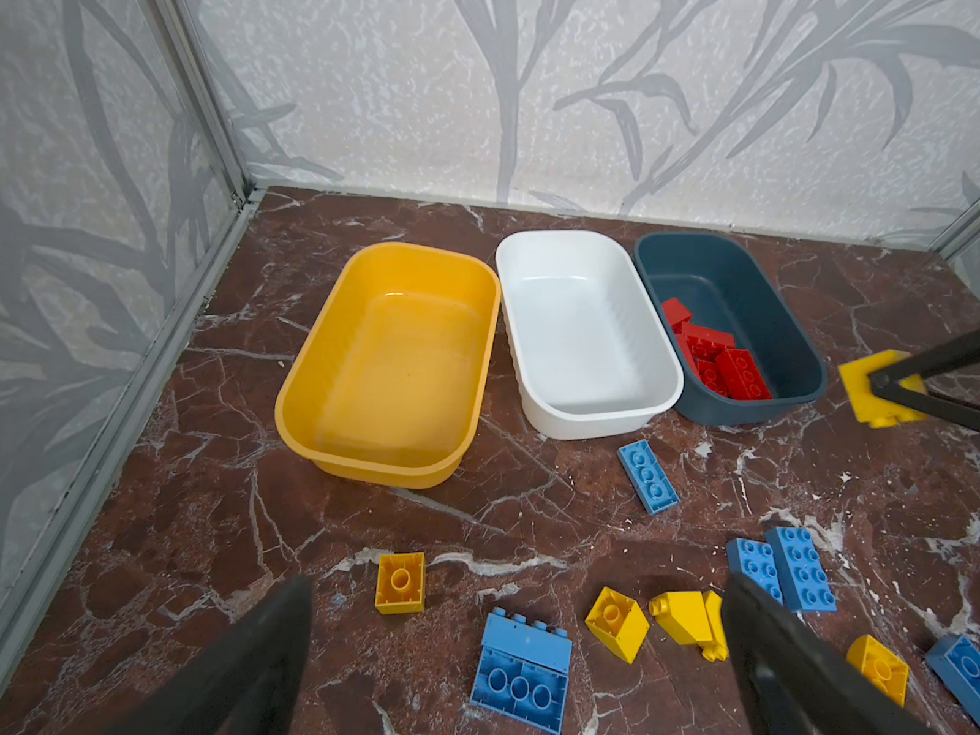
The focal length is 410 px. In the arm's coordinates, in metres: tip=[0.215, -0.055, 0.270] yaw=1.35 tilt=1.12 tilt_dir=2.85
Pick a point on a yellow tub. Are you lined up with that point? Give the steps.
Yellow tub: at (384, 384)
Going straight down, the gripper lands at: (461, 671)
Offset right in the picture ≈ -0.095 m
Offset up in the picture ≈ 0.230 m
Picture right, in the arm's axes = (cos(yaw), sin(yaw)) = (cos(1.35), sin(1.35)) = (0.219, 0.976)
Picture up, in the arm's axes = (-sin(yaw), cos(yaw)) = (-0.976, 0.219)
Move = offset right · picture right + offset up · picture up = -0.095 · (0.219, 0.976) + 0.230 · (-0.976, 0.219) = (-0.245, -0.042) m
Target = tip + move = (0.215, -0.055) + (-0.245, -0.042) = (-0.030, -0.097) m
Distance to move = √((-0.245)² + (-0.042)²) = 0.249 m
Lined up (within 0.02 m)? 0.249 ≥ 0.02, so no
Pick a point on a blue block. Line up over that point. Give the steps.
Blue block: at (654, 488)
Going straight down, the gripper lands at: (461, 671)
Offset right in the picture ≈ 0.176 m
Offset up in the picture ≈ 0.135 m
Picture right, in the arm's axes = (cos(yaw), sin(yaw)) = (cos(1.35), sin(1.35)) = (0.219, 0.976)
Picture up, in the arm's axes = (-sin(yaw), cos(yaw)) = (-0.976, 0.219)
Move = offset right · picture right + offset up · picture up = 0.176 · (0.219, 0.976) + 0.135 · (-0.976, 0.219) = (-0.093, 0.201) m
Target = tip + move = (0.215, -0.055) + (-0.093, 0.201) = (0.122, 0.146) m
Distance to move = √((-0.093)² + 0.201²) = 0.221 m
Already lined up (within 0.02 m)? 0.221 ≥ 0.02, so no
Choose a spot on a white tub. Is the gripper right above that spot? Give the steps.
White tub: at (597, 369)
Going straight down, the gripper lands at: (461, 671)
Offset right in the picture ≈ 0.138 m
Offset up in the picture ≈ 0.268 m
Picture right, in the arm's axes = (cos(yaw), sin(yaw)) = (cos(1.35), sin(1.35)) = (0.219, 0.976)
Picture up, in the arm's axes = (-sin(yaw), cos(yaw)) = (-0.976, 0.219)
Move = offset right · picture right + offset up · picture up = 0.138 · (0.219, 0.976) + 0.268 · (-0.976, 0.219) = (-0.231, 0.193) m
Target = tip + move = (0.215, -0.055) + (-0.231, 0.193) = (-0.016, 0.138) m
Distance to move = √((-0.231)² + 0.193²) = 0.301 m
Lined up (within 0.02 m)? 0.301 ≥ 0.02, so no
